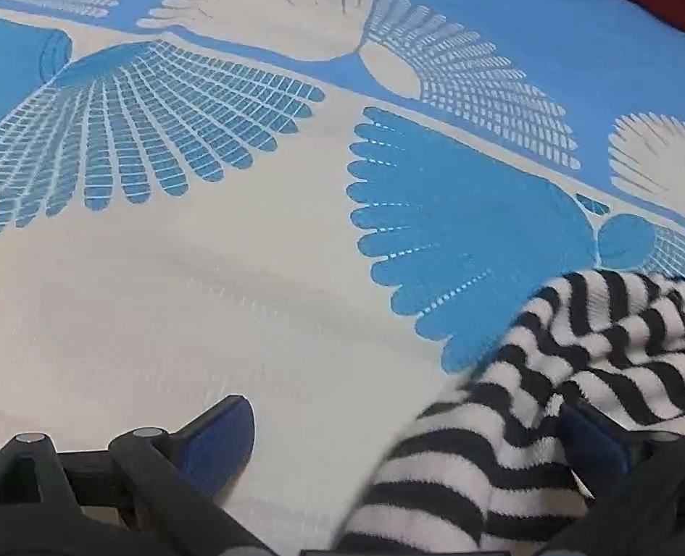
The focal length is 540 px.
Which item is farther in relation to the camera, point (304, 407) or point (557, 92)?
point (557, 92)

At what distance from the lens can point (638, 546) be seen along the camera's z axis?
5.8 centimetres

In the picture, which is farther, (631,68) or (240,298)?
(631,68)

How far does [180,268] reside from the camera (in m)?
0.192

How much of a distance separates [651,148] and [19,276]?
380 mm

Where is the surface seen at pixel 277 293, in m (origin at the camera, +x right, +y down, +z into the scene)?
(-0.024, 0.006, 0.195)

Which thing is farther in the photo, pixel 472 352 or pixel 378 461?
pixel 472 352

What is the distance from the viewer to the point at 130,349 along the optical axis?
0.170m

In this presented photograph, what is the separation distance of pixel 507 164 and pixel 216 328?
175 mm

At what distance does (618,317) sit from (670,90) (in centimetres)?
34.9

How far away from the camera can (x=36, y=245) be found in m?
0.184

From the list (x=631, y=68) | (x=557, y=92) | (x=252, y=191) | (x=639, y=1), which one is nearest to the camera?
(x=252, y=191)

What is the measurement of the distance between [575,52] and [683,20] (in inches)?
12.47

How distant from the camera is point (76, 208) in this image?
7.77 inches

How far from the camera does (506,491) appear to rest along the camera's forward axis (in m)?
0.141

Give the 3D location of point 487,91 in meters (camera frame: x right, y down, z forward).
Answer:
(0.087, -0.116, 0.311)

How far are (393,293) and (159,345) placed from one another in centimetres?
8.9

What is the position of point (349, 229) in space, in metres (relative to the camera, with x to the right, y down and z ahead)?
(0.003, -0.020, 0.220)

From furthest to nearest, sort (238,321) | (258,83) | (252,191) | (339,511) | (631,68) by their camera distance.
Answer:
(631,68), (258,83), (252,191), (238,321), (339,511)

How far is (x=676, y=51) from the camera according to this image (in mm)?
485

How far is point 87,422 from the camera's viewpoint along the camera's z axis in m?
0.153

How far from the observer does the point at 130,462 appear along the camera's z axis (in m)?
0.087

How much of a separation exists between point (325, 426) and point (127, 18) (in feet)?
0.873
